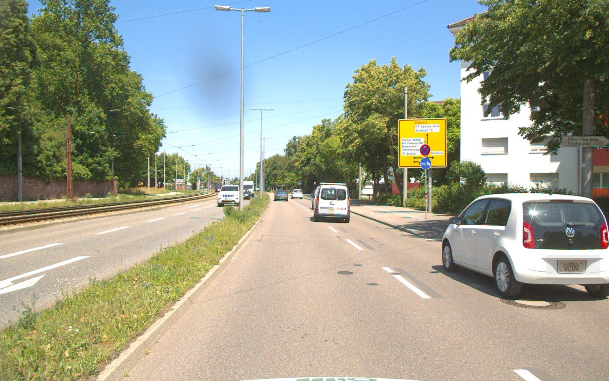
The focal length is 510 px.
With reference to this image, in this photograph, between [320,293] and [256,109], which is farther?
[256,109]

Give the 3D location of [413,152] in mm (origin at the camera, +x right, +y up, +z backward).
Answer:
(6662, 2118, -32733)

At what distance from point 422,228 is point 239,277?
12702 millimetres

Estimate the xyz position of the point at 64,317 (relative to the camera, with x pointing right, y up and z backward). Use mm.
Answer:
(-2474, -1254, -5167)

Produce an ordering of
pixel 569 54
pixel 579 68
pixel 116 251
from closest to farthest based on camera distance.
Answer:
1. pixel 116 251
2. pixel 569 54
3. pixel 579 68

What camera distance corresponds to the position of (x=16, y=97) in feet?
129

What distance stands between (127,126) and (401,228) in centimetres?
5979

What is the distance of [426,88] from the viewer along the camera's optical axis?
151 ft

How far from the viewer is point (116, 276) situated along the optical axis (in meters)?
7.53

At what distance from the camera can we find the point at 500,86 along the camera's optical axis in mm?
17867

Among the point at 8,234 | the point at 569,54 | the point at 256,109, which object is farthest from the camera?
the point at 256,109

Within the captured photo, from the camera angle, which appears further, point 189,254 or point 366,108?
point 366,108

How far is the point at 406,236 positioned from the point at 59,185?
148 ft

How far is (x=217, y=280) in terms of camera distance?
8.23m

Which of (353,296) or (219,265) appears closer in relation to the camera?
(353,296)

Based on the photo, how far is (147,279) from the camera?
7.52m

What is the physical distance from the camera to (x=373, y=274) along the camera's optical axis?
916 centimetres

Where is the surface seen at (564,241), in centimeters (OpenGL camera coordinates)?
(329, -66, -662)

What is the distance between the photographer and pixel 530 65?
581 inches

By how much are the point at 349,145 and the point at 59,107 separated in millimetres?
40367

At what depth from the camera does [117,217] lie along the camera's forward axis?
26414mm

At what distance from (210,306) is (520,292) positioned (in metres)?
4.20

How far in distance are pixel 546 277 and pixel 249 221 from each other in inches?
537
